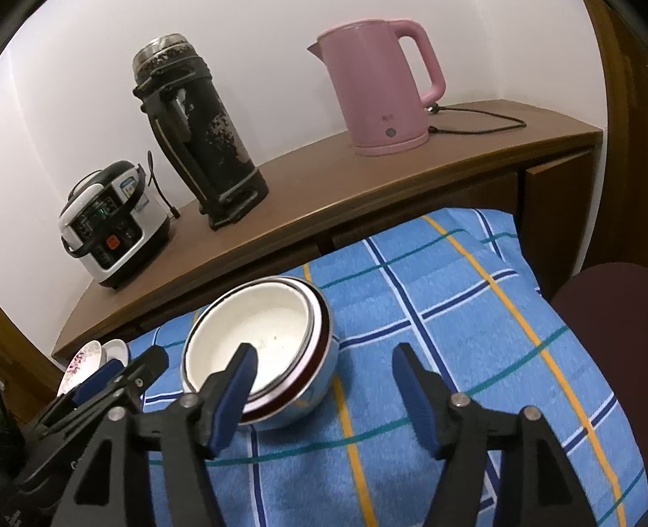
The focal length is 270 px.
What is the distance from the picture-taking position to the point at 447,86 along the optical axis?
56.7 cm

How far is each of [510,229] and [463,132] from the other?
21.6 cm

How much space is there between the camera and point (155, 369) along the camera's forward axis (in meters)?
0.132

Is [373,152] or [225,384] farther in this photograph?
[373,152]

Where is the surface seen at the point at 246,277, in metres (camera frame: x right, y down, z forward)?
(-0.104, 0.019, 0.344)

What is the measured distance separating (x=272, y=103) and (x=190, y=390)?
0.629 meters

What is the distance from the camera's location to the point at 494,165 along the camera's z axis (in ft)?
1.005

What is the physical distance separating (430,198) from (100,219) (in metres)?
0.519

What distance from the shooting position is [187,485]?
39mm

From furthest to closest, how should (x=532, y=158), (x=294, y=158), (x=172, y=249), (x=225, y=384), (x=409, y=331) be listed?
(x=294, y=158), (x=172, y=249), (x=532, y=158), (x=409, y=331), (x=225, y=384)

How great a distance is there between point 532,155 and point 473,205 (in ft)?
0.507

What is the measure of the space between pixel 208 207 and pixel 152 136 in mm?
404

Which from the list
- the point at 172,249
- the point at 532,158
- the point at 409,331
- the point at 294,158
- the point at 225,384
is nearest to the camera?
the point at 225,384

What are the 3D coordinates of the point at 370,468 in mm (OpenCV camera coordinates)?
(30, 131, 130)

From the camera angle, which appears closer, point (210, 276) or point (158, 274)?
point (210, 276)

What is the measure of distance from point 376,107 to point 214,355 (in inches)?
15.44

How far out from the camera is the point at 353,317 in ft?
0.757

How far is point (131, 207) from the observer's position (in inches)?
14.18

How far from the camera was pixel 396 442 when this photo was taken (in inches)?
5.46

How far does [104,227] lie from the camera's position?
328 millimetres

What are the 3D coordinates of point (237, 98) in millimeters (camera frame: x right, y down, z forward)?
(-209, -405, 530)

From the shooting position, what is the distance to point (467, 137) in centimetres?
36.2

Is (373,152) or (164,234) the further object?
(164,234)
